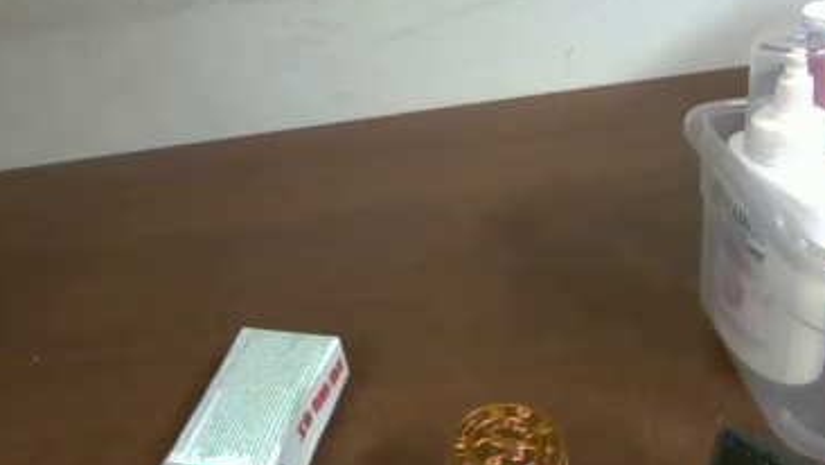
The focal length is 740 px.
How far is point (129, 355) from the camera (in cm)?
40.3
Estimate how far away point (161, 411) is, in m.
0.361
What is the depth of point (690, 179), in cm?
46.7
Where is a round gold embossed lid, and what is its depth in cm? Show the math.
Location: (506, 450)
Endpoints: (449, 459), (566, 459)
Span in pixels = 566 - 449 = 117 px
True span ≈ 3.8 cm
Distance from the camera = focal length · true span / span in pixels = 740 · 3.8 / 117 = 24.0 cm
